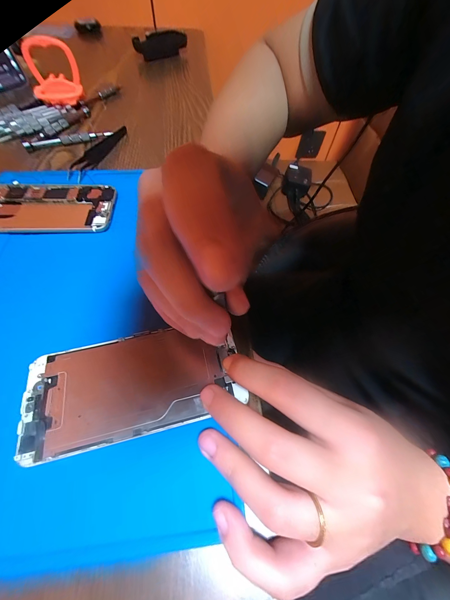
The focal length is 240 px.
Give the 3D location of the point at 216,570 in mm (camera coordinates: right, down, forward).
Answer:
(-4, 130, 115)

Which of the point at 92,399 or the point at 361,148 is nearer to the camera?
the point at 92,399

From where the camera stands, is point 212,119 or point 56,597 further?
point 212,119

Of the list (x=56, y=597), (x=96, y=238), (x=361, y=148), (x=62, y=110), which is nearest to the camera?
(x=56, y=597)

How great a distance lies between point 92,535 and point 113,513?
1.1 cm

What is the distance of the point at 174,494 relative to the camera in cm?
12.9

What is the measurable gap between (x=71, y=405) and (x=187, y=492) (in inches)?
3.35

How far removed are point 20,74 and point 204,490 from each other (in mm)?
616

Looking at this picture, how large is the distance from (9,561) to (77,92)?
1.632 ft

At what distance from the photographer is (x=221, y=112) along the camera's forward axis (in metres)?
0.257

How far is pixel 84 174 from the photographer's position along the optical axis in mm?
270

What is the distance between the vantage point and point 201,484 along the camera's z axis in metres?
0.132

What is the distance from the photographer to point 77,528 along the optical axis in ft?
0.390

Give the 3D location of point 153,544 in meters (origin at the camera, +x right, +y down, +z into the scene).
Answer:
(-0.035, 0.119, 0.117)

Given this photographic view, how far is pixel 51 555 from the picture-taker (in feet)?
0.371

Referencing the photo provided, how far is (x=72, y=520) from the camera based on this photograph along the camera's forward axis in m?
0.121

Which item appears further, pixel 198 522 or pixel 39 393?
pixel 39 393

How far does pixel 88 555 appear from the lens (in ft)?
0.374

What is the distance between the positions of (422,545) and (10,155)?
1.746ft

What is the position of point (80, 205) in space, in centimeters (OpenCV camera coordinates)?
(-14.7, -9.6, 24.3)

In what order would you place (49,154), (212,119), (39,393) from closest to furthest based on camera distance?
(39,393) < (212,119) < (49,154)

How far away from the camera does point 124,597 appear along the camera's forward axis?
11.0 cm

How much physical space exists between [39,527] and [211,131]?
1.128 feet
